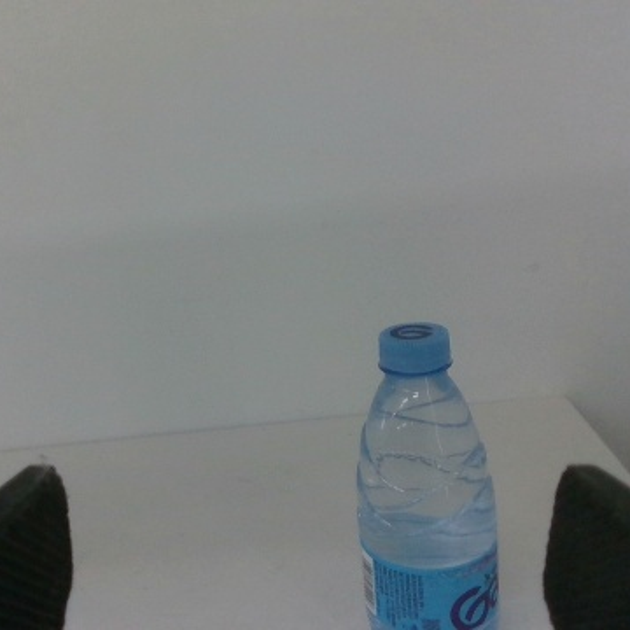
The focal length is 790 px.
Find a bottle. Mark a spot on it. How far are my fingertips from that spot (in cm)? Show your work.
Where the fingertips would meet: pixel (304, 532), depth ≈ 11.9 cm
Bottle: pixel (426, 483), depth ≈ 35.2 cm
Ahead = object depth - fingertip depth = 35.2 - 11.9 = 23.3 cm
Right of the fingertips ≈ 6.9 cm
Down from the fingertips ≈ 4.1 cm
Total distance = √(ahead² + right² + down²) = √(23.3² + 6.9² + 4.1²) = 24.6 cm
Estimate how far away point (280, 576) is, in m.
0.471
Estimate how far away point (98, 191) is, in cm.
61.0
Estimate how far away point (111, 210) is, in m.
0.615
